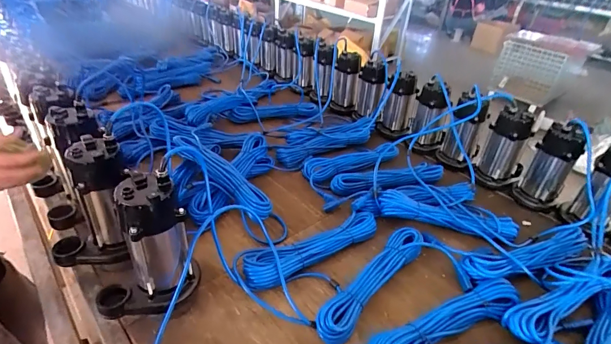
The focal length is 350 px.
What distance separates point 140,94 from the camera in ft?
4.52

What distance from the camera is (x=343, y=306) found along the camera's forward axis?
654 millimetres

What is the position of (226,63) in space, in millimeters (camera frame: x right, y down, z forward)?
(-422, -578, 1863)

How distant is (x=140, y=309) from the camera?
597 millimetres

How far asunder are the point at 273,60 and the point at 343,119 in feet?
1.72

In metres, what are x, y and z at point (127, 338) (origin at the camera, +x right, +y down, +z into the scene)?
(-0.316, 0.294, 0.621)

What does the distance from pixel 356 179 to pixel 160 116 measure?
646mm

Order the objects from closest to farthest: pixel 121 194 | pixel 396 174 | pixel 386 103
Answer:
pixel 121 194, pixel 396 174, pixel 386 103

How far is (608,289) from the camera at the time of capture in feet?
2.39

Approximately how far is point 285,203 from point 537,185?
0.73 meters

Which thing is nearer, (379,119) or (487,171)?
(487,171)

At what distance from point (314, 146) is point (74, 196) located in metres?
0.69

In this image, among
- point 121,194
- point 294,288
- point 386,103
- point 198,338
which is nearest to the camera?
point 121,194

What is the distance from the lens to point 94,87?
1364mm

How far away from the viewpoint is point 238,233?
851mm

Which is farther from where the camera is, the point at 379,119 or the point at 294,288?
the point at 379,119

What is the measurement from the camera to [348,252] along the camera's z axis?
835 mm

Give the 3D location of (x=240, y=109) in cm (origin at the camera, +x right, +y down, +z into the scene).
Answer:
(-24.6, -23.7, 133.1)

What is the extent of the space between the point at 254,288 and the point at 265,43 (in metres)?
1.33

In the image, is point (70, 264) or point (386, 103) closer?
point (70, 264)

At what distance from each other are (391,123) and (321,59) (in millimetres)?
401

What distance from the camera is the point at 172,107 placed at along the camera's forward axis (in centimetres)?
135.8

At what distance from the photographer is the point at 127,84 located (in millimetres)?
1364
